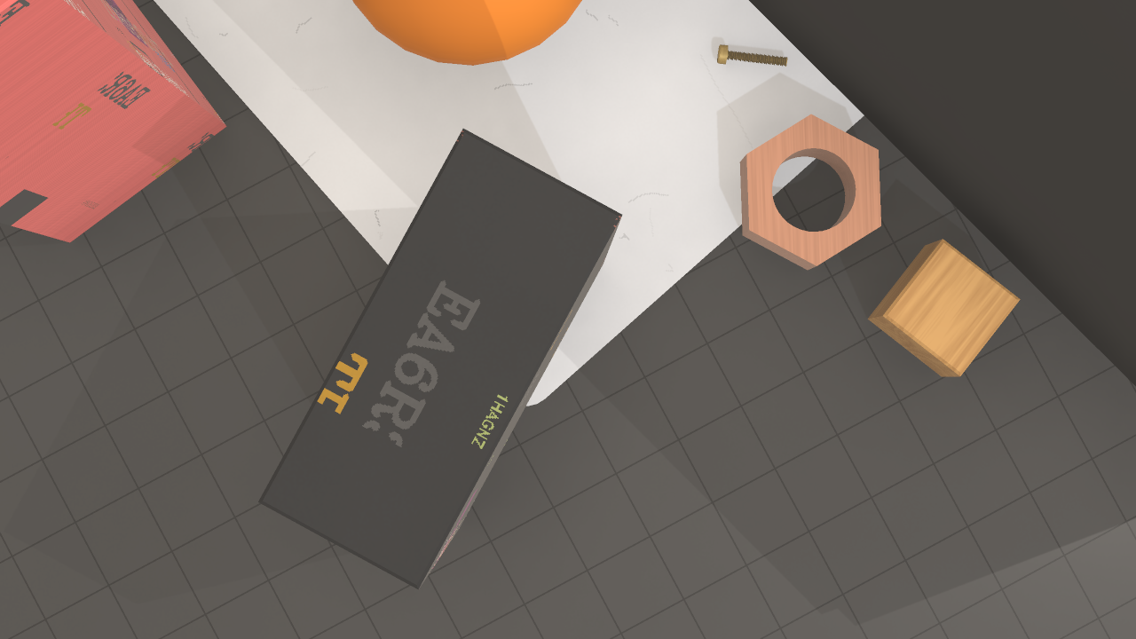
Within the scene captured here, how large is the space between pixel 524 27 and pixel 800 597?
18.9 cm

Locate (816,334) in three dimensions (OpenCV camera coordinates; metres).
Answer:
(0.075, 0.004, 0.569)

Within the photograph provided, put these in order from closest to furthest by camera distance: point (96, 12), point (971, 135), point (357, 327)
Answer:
point (357, 327) → point (96, 12) → point (971, 135)

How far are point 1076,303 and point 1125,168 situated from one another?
133mm

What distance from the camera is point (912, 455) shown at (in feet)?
1.86

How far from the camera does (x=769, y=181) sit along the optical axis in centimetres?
54.9

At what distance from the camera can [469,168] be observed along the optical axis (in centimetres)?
39.9

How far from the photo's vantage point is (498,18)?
0.51m

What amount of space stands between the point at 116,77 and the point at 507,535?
0.626 ft

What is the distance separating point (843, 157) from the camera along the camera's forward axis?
549 mm

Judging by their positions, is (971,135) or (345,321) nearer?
(971,135)

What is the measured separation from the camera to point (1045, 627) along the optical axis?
567mm

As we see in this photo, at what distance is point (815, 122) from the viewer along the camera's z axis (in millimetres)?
550

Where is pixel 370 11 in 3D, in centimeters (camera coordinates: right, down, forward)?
(-5.5, -8.6, 52.5)

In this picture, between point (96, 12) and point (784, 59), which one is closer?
point (96, 12)

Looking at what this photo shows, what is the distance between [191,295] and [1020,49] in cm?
26.9

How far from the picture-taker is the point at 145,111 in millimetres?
495
